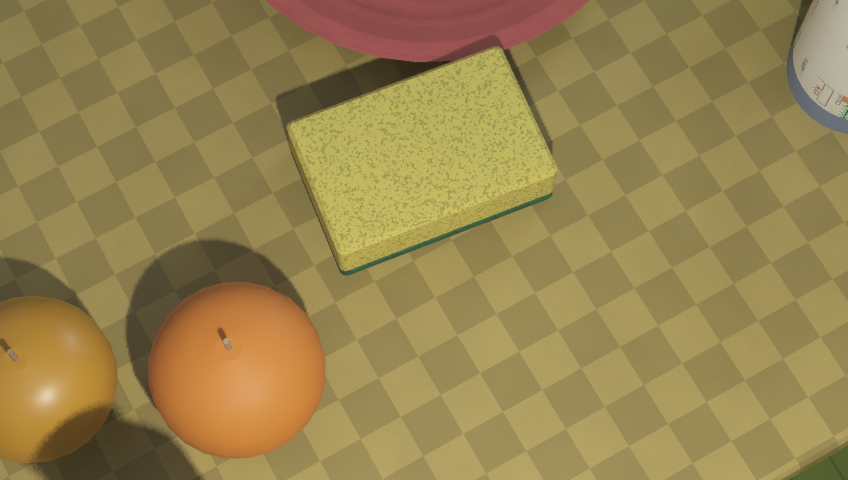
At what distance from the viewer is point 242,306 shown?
691mm

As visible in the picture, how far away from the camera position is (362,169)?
2.448 feet

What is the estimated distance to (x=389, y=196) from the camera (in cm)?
74.2

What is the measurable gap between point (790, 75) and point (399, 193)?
0.199 m

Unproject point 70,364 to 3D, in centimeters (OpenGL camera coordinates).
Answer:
(-14.5, -5.1, -68.8)

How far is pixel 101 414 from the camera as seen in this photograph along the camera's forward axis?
704mm

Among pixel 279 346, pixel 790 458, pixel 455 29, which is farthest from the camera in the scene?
pixel 455 29

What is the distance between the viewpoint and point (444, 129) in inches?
29.64

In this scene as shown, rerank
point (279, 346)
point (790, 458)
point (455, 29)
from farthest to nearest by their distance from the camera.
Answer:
point (455, 29) > point (790, 458) > point (279, 346)

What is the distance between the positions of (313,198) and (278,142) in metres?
0.046

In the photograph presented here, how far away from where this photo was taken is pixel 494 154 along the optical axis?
749 millimetres

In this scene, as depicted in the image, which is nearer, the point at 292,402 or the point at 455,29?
the point at 292,402

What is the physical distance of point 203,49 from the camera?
0.802 metres

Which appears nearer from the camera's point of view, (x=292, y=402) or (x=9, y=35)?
(x=292, y=402)

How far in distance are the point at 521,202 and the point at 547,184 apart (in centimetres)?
1.6

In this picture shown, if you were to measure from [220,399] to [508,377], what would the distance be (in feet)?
0.456

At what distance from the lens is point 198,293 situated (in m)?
0.706

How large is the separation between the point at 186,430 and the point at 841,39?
0.324 metres

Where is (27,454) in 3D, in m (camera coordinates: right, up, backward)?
(-0.165, -0.089, -0.695)

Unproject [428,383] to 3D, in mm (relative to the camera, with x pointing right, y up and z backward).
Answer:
(2, -64, -747)

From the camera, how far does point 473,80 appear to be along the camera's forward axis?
76.1cm

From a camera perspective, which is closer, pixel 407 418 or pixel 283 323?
pixel 283 323

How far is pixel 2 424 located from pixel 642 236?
0.972 ft
